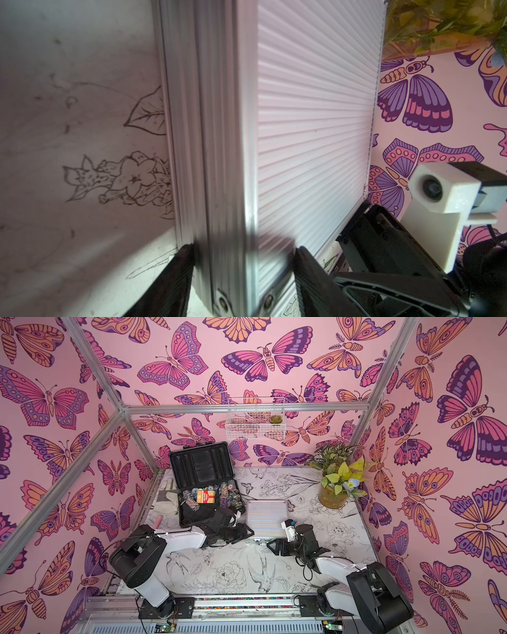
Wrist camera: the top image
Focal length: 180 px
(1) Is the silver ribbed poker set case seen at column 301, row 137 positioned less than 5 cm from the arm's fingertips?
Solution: no
